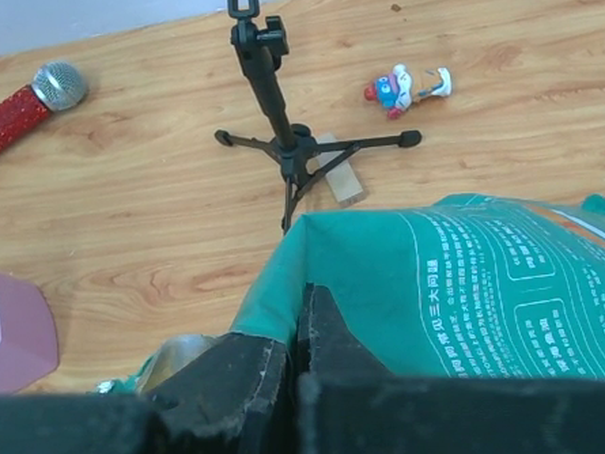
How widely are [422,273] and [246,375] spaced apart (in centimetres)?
10.1

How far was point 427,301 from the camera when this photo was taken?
0.575 feet

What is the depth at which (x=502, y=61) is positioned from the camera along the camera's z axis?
1.838ft

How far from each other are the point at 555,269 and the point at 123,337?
0.414m

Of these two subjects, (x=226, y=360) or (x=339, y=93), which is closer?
(x=226, y=360)

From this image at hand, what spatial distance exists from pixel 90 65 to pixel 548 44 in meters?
0.505

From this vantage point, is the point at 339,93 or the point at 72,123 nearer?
the point at 339,93

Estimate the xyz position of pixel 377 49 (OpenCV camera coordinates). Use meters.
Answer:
(0.078, -0.185, 0.603)

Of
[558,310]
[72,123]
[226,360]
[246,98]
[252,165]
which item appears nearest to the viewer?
[226,360]

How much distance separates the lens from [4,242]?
593mm

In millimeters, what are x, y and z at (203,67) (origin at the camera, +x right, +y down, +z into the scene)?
(-109, -176, 645)

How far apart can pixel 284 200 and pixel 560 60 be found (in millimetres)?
296

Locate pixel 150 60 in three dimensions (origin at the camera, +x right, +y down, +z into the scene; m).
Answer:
(-0.173, -0.190, 0.670)

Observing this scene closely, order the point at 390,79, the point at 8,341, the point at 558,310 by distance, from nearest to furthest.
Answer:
the point at 558,310
the point at 8,341
the point at 390,79

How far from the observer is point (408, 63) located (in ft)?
1.919

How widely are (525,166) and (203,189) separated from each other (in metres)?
0.299

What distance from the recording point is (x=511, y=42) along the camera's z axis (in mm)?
568

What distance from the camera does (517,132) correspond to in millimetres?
520

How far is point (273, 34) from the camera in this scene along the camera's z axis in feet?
1.221

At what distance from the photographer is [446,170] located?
1.700 ft

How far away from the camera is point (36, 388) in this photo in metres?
0.510

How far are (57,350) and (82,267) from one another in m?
0.080

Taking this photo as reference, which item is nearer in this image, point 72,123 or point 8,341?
point 8,341
